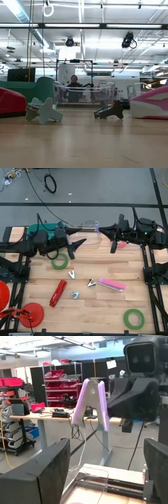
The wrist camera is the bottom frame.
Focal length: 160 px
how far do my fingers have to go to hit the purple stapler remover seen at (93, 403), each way left: 0.4 inches, then up: 0.7 inches, then forward: 2.2 inches
